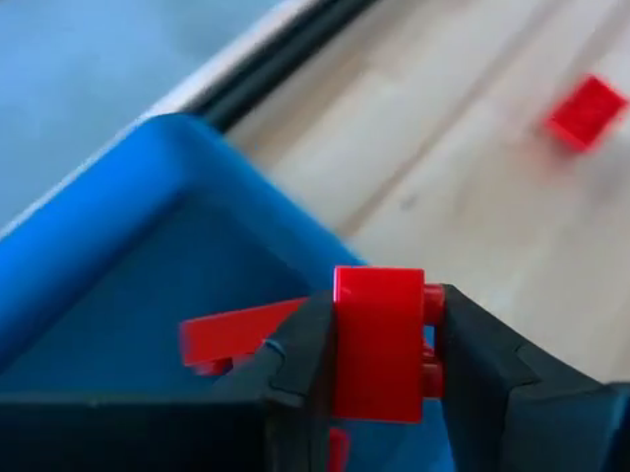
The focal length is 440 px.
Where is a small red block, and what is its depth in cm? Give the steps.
Pixel: (586, 114)
Edge pixels: (567, 98), (605, 130)
Size in pixels = sqrt((605 - 567)**2 + (130 - 98)**2) = 50 px
Actual size ~ 2.9 cm
Depth = focal length * actual size / size in pixels = 440 * 2.9 / 50 = 25.5 cm
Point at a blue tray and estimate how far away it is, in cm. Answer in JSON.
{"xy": [169, 242], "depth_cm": 23.2}
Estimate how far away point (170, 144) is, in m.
0.196
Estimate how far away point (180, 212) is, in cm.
23.7
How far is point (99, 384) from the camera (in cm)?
20.9
